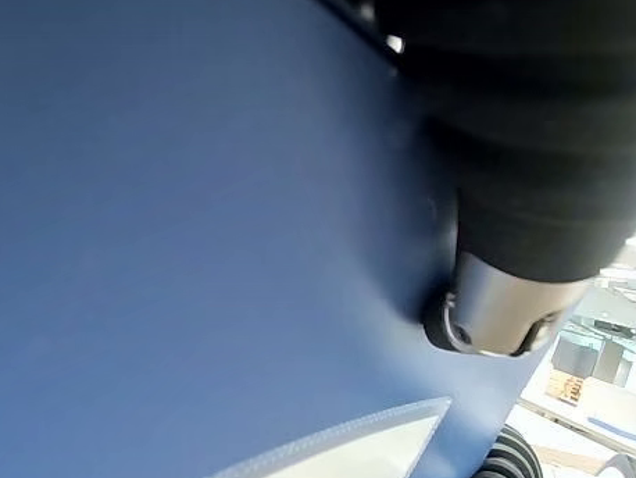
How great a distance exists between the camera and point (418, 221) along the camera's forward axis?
0.317ft

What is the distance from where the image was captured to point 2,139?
0.175ft

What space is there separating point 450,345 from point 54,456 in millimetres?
87

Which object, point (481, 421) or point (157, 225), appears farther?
point (481, 421)

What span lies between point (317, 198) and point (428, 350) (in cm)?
6.4

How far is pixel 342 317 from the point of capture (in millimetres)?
102

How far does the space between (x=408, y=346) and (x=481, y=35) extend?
0.261 ft

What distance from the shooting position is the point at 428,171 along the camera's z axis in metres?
0.089

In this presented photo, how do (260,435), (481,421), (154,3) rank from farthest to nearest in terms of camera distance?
(481,421) → (260,435) → (154,3)

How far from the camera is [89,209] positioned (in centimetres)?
6.2

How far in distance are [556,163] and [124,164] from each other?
66mm

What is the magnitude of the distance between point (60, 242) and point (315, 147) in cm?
4.3

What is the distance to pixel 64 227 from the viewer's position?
2.43 inches

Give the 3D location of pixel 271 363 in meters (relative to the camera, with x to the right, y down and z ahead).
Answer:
(-0.010, 0.027, 0.094)

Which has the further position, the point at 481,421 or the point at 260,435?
the point at 481,421

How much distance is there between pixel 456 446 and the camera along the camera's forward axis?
0.160m

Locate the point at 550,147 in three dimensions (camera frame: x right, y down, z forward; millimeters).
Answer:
(36, -14, 69)

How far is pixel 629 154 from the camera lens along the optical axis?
68 mm

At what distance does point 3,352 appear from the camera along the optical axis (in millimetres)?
64

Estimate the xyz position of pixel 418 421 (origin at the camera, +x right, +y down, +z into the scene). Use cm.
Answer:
(3.1, 5.7, 13.5)

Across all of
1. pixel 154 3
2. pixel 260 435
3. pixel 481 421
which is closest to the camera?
pixel 154 3

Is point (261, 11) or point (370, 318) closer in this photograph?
point (261, 11)

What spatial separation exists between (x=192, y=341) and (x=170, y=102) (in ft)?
0.144
